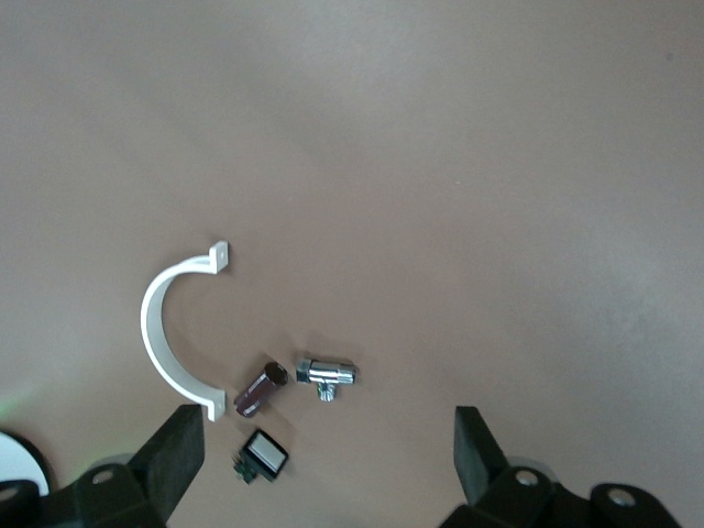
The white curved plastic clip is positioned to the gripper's left.
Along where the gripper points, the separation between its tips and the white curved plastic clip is 29.6 cm.
